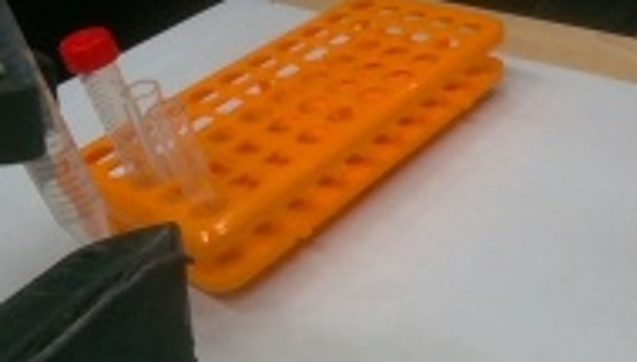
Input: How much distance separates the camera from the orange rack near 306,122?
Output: Somewhere near 38.9 cm.
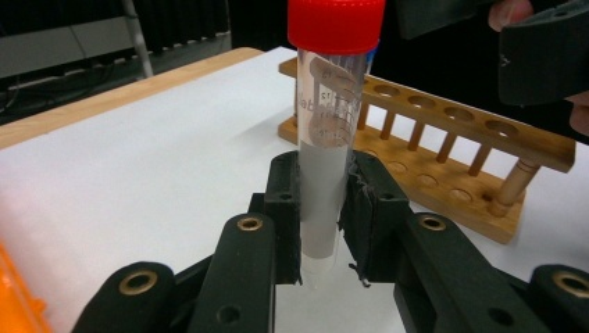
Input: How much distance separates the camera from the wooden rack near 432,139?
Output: Somewhere near 35.3 cm.
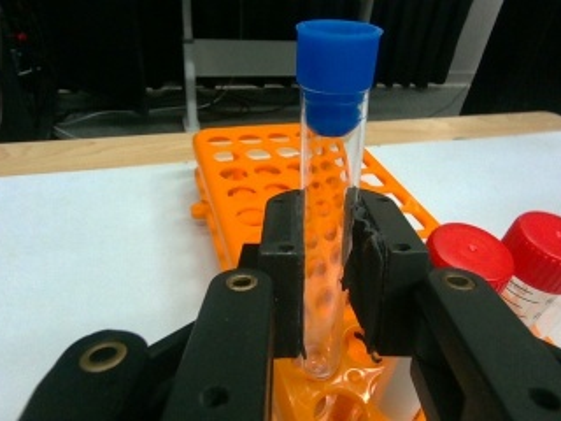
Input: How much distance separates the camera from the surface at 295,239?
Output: Somewhere near 8.3 cm.
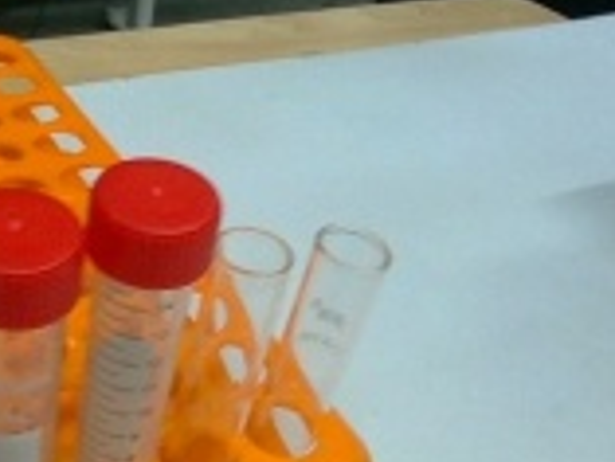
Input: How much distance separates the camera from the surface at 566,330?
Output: Somewhere near 33.7 cm.
